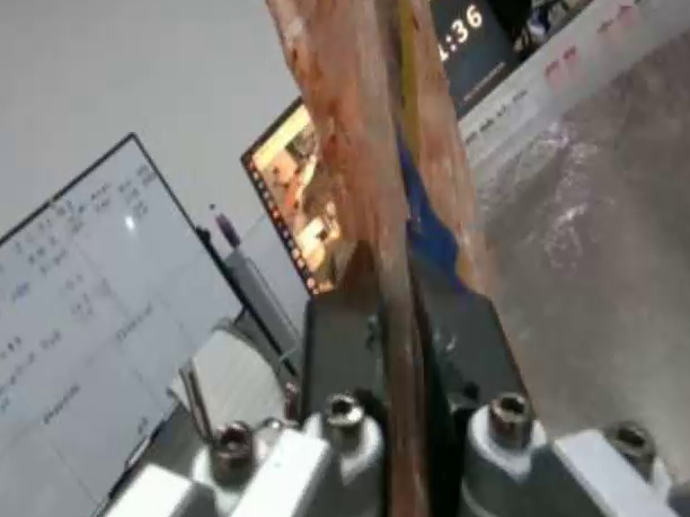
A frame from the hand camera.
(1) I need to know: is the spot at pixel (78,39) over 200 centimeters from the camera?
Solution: Yes.
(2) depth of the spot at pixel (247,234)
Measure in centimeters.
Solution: 346 centimeters.
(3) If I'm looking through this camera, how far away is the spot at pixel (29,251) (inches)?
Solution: 101 inches.
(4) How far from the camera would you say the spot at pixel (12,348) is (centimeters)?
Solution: 240 centimeters.
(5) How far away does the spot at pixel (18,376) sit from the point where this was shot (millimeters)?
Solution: 2386 millimeters.
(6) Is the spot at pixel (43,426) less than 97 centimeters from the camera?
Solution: No.
